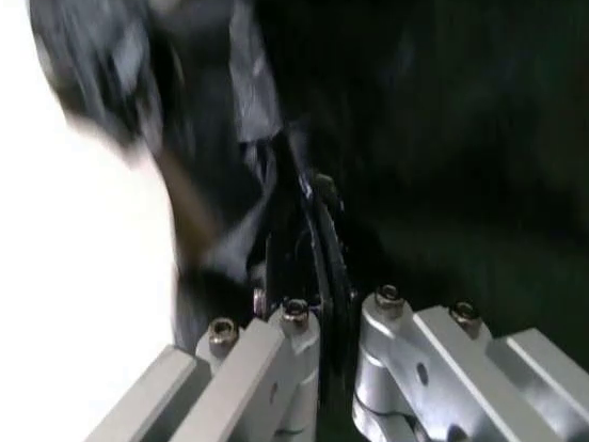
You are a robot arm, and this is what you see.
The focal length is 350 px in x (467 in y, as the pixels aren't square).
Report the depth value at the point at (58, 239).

~22.1 cm

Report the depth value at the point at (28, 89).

~17.2 cm

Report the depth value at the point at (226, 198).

~15.9 cm

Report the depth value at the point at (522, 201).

~16.4 cm

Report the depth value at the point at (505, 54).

~14.7 cm

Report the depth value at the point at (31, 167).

~19.4 cm

